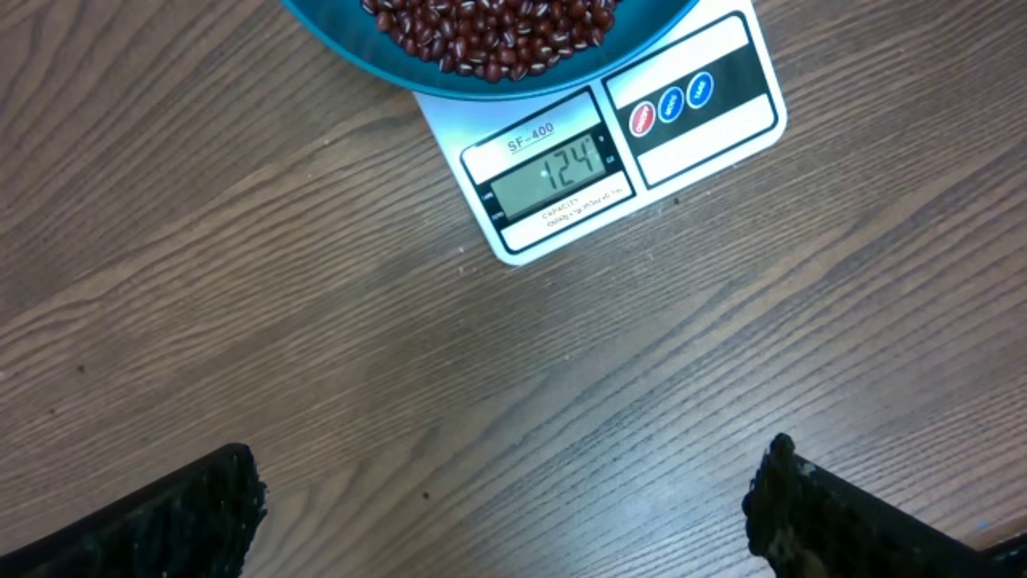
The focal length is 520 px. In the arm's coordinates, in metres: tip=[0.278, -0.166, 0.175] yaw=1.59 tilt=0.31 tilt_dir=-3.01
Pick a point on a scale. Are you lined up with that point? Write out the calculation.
Scale: at (568, 158)
Spot straight below the gripper: (526, 304)
Error right in the picture: about 0.019 m
Error up in the picture: about 0.075 m
Picture right, in the arm's axes = (cos(yaw), sin(yaw)) = (cos(1.59), sin(1.59)) = (-0.019, 1.000)
Picture up, in the arm's axes = (-sin(yaw), cos(yaw)) = (-1.000, -0.019)
Move = error right * picture right + error up * picture up = 0.019 * (-0.019, 1.000) + 0.075 * (-1.000, -0.019) = (-0.075, 0.018) m
Target = tip + move = (0.278, -0.166) + (-0.075, 0.018) = (0.203, -0.148) m
Distance to move = sqrt((-0.075)^2 + 0.018^2) = 0.077 m
Lined up (within 0.02 m)? 0.077 >= 0.02, so no
